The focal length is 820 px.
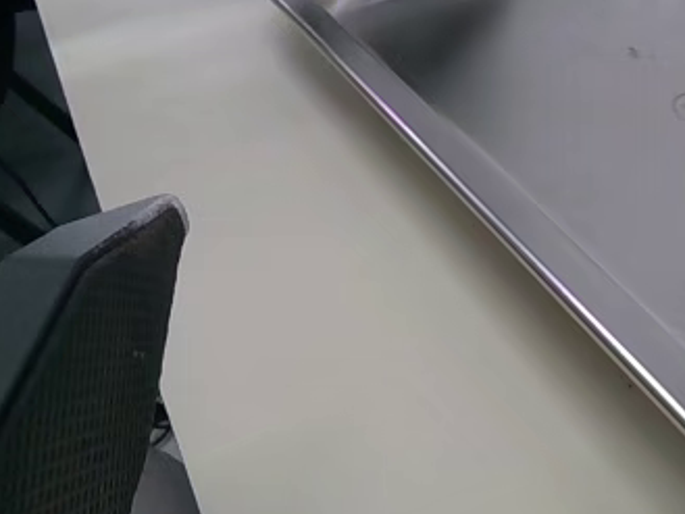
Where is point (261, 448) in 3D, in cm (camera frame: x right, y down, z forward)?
(-1.7, 4.1, 18.0)

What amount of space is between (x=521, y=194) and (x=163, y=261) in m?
0.113

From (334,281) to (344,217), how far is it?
25mm

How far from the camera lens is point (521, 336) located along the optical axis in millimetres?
190

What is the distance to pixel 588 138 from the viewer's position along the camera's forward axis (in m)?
0.235

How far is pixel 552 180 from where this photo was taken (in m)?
0.224

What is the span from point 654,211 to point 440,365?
0.240ft

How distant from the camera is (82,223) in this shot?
8.8cm

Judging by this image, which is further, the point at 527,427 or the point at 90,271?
the point at 527,427

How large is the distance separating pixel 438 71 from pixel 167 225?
19.4cm

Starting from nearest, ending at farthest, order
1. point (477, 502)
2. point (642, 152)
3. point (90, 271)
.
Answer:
point (90, 271)
point (477, 502)
point (642, 152)

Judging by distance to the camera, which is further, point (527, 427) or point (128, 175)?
point (128, 175)

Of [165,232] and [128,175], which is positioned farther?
[128,175]

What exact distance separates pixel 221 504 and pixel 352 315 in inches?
2.19

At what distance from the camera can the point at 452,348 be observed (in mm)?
192

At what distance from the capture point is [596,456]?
165 millimetres

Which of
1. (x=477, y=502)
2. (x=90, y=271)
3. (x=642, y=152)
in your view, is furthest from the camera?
(x=642, y=152)

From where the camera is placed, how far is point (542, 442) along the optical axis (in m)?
0.171

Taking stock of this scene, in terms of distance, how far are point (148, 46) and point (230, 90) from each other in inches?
2.12

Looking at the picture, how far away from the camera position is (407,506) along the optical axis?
0.546 ft

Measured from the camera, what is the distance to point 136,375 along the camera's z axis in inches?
3.41

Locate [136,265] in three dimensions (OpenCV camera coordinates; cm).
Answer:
(-2.1, 0.1, 8.6)

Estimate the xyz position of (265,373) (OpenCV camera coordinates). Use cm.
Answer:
(-1.8, 2.7, 19.4)
